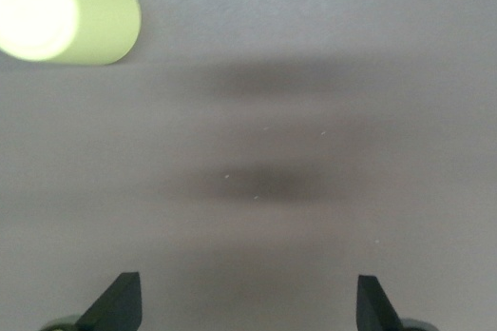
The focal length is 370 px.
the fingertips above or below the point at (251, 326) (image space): above
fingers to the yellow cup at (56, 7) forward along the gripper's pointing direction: 51 mm
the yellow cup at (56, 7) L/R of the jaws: left
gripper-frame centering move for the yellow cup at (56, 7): 109 mm to the left; 132 mm up
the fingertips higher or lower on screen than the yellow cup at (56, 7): lower
